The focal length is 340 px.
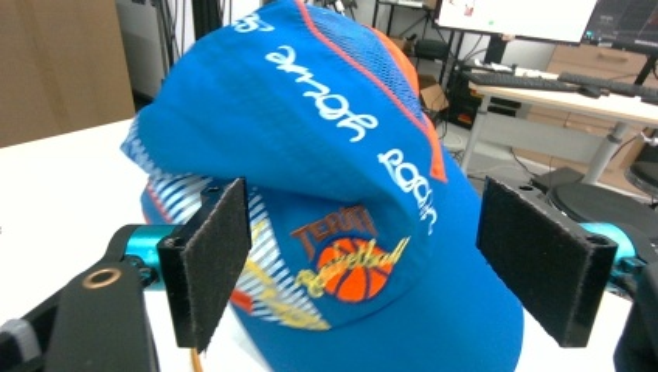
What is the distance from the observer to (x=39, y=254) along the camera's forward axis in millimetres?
345

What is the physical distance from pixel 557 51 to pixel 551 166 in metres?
0.744

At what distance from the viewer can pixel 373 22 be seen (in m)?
3.072

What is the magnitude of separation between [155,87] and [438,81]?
2162 mm

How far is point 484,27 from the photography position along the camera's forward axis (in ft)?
4.879

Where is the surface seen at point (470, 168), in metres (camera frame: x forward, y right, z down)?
(2.172, 0.915, -0.111)

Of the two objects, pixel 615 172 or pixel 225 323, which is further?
pixel 615 172

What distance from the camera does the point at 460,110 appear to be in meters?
2.752

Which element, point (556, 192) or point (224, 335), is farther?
point (556, 192)

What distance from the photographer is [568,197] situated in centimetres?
103.6

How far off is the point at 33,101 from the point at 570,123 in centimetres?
278.0

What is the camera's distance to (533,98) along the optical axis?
1.221 meters

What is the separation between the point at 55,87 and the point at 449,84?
2563mm

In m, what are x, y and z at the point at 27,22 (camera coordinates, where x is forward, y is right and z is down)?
(1.419, -1.274, -0.689)

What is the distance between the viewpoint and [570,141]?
1645mm

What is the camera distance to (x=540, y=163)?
7.656ft
